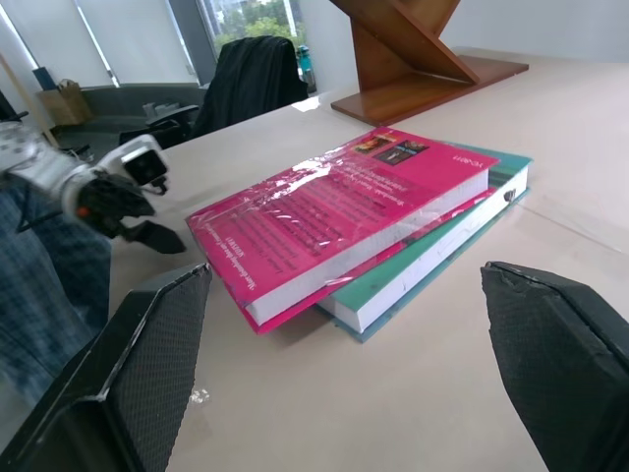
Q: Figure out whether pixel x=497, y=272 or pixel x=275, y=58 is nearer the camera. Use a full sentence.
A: Looking at pixel x=275, y=58 and pixel x=497, y=272, the camera sits closer to pixel x=497, y=272.
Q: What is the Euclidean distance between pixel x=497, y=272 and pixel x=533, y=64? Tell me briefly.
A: From pixel x=497, y=272 to pixel x=533, y=64 it is 0.750 meters.
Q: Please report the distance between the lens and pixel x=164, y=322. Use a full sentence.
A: The distance between the camera and pixel x=164, y=322 comes out to 0.073 meters.
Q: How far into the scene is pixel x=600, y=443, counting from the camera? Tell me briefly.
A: The distance from the camera to pixel x=600, y=443 is 0.061 meters.
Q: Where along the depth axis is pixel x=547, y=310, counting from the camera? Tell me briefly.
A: The camera depth at pixel x=547, y=310 is 0.073 meters.
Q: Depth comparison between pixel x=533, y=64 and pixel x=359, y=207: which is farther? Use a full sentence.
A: Of pixel x=533, y=64 and pixel x=359, y=207, the camera is farther from pixel x=533, y=64.
